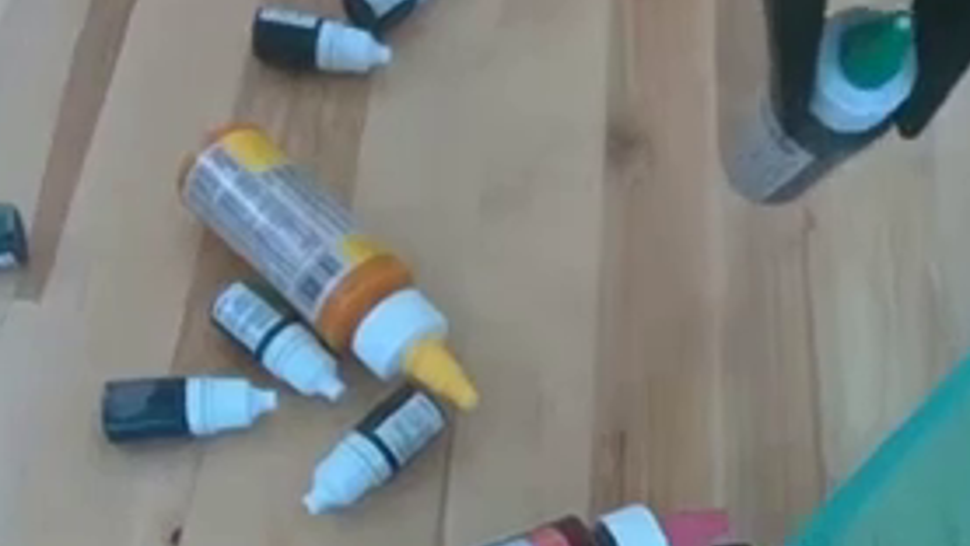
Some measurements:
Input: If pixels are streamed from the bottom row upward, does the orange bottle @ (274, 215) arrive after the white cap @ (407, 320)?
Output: Yes
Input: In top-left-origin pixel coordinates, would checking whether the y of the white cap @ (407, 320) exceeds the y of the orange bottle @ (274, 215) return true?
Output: Yes
